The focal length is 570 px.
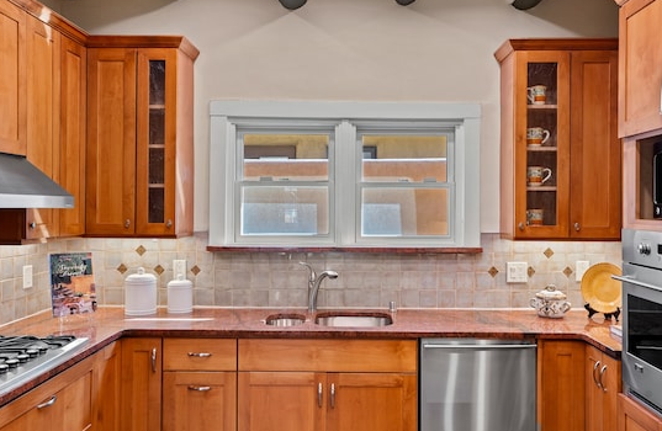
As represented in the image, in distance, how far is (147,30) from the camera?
341 centimetres

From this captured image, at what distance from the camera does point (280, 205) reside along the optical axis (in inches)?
138

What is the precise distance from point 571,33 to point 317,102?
5.12 feet

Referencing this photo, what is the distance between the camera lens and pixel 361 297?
135 inches

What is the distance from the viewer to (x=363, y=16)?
339 cm

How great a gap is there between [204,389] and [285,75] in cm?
181

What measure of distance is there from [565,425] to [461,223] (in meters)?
1.20

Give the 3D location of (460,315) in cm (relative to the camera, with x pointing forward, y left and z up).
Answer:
(320, -72, -56)

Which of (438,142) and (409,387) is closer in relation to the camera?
(409,387)

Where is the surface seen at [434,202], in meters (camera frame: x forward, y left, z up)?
(3.48, -0.63, 0.08)

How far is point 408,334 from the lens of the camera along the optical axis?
2.80 metres

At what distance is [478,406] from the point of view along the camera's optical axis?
2.80m

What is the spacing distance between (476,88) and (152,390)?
7.99ft

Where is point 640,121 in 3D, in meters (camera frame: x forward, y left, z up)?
(2.21, -1.21, 0.37)

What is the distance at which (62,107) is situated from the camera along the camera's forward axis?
2898 millimetres

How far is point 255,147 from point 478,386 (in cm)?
185

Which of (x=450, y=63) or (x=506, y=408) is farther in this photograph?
(x=450, y=63)

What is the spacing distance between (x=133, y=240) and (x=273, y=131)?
105cm

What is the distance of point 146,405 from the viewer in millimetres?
2837

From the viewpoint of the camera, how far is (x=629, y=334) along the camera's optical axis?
229 cm

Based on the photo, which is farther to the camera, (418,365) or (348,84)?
(348,84)
